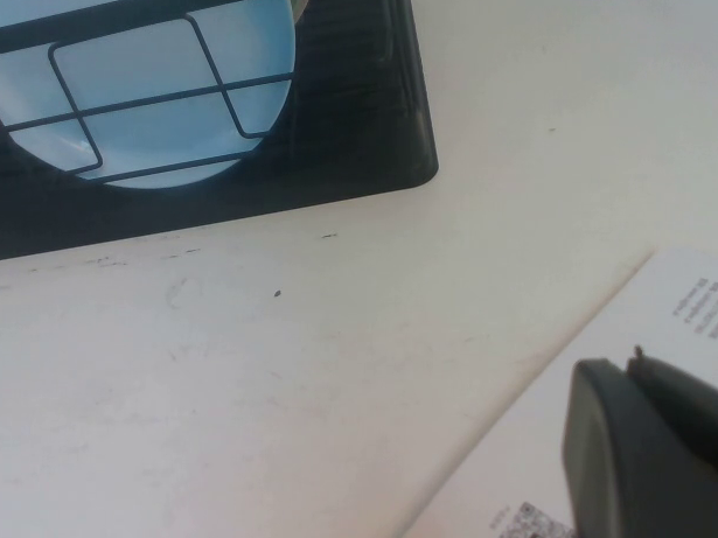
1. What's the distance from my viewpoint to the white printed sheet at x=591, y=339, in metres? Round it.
About 0.30 m.
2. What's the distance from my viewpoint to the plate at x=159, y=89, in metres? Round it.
About 0.41 m.
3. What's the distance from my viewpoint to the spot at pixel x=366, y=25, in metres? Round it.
About 0.50 m.
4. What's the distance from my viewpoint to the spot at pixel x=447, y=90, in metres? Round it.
About 0.45 m.
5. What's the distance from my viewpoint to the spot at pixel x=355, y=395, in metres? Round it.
About 0.30 m.
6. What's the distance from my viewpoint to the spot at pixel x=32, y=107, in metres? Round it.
About 0.41 m.
